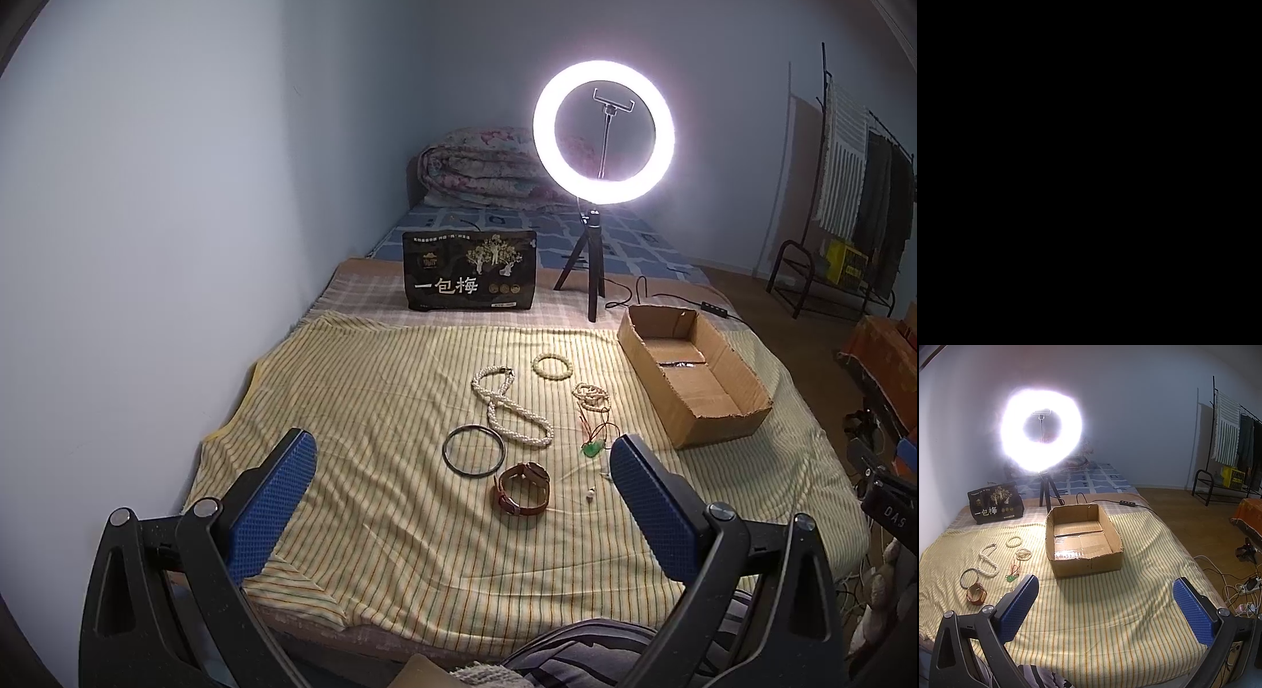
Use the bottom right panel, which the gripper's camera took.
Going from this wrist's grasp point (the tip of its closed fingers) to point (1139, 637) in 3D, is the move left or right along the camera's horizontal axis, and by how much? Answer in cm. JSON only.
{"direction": "right", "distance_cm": 7.2}

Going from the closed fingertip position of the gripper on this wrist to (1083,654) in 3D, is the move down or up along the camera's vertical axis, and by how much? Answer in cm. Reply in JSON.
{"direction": "down", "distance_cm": 18.2}

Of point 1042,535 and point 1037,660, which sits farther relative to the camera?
point 1042,535

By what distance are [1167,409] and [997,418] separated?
6.046ft

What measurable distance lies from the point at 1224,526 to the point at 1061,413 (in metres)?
1.587

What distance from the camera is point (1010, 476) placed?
4.238 feet

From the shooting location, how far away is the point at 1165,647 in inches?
7.58

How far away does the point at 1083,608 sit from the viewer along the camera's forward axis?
0.931 ft

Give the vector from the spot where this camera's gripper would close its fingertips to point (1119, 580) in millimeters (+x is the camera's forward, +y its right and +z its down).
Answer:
(218, 53, 99)

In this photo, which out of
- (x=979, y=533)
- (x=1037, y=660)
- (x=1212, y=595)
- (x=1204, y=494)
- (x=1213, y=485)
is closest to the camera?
(x=1037, y=660)

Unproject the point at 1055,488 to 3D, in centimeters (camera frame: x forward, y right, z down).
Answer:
(66.4, -14.8, -11.9)

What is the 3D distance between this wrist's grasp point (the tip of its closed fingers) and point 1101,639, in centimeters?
19.4

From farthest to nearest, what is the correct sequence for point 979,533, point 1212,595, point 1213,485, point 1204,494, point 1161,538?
point 1204,494 > point 1213,485 > point 979,533 > point 1161,538 > point 1212,595

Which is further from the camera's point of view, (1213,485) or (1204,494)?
(1204,494)

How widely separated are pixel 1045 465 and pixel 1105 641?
1.901 feet

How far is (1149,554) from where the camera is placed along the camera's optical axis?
1.392 ft

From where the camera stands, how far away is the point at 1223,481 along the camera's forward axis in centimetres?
154.7

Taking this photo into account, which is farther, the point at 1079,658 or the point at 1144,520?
the point at 1144,520

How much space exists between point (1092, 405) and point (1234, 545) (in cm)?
193.5

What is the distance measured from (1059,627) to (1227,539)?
1397 millimetres

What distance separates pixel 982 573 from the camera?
355mm

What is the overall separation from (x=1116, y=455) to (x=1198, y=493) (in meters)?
1.212

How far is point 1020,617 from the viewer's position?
74 millimetres

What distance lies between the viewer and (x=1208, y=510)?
145.6cm

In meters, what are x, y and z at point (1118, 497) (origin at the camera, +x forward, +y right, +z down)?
(0.792, 0.139, -0.097)

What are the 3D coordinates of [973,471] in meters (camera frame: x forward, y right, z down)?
(0.949, -0.876, -0.351)

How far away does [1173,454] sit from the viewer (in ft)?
5.926
